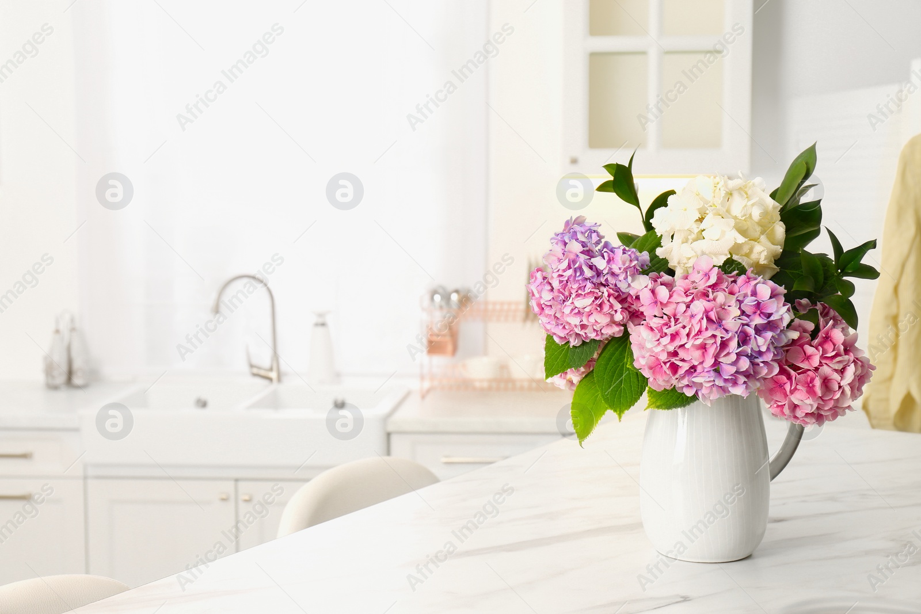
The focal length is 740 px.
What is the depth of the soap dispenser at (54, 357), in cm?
251.0
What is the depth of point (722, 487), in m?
0.835
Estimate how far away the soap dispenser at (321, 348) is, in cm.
250.2
